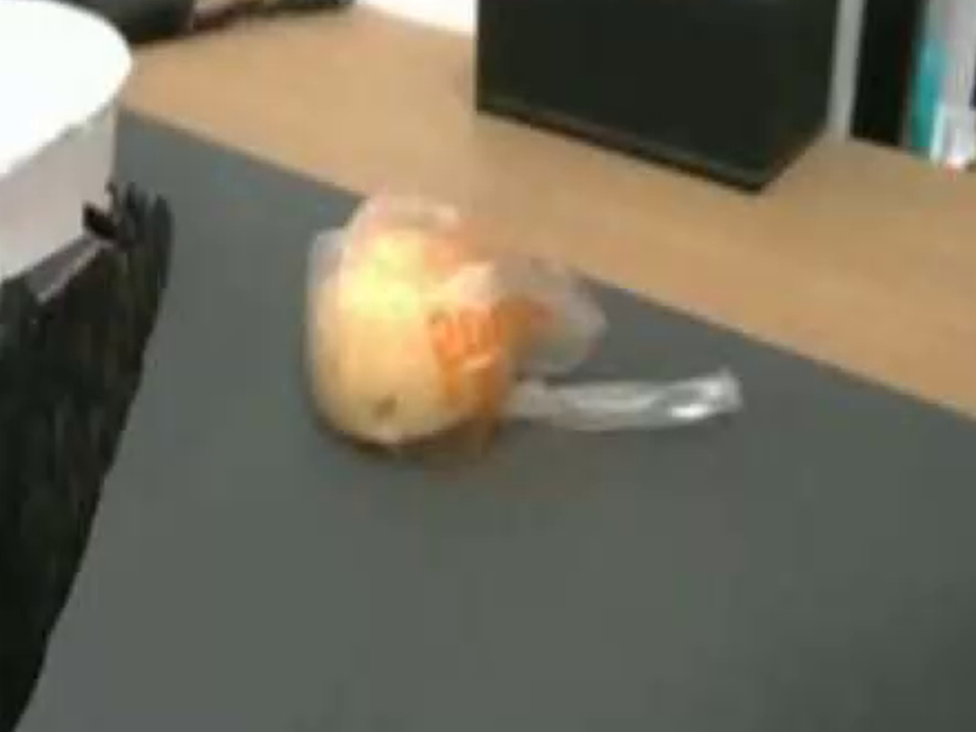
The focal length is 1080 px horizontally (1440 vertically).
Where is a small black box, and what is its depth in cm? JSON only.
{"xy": [653, 32], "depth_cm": 63.1}
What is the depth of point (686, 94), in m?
0.63
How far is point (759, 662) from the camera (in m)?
0.34
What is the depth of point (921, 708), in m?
0.33
